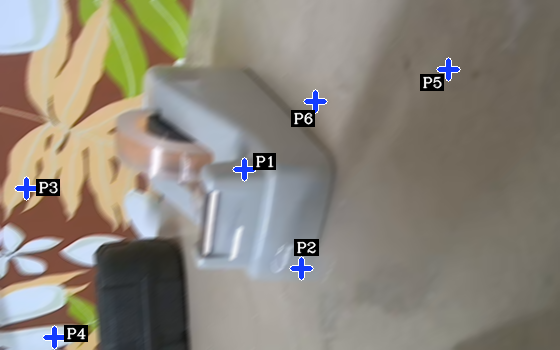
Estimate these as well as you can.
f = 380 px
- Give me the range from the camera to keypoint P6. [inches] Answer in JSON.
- {"estimate_in": 6.0}
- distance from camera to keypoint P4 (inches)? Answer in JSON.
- {"estimate_in": 24.4}
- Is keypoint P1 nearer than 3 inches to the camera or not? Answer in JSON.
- {"estimate": false}
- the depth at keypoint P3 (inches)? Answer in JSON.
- {"estimate_in": 16.4}
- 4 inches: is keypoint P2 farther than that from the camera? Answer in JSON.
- {"estimate": true}
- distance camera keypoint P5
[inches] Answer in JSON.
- {"estimate_in": 3.8}
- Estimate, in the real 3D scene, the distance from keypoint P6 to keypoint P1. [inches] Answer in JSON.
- {"estimate_in": 1.6}
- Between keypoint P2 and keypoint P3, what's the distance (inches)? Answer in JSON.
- {"estimate_in": 15.0}
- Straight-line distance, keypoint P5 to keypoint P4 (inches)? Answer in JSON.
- {"estimate_in": 28.3}
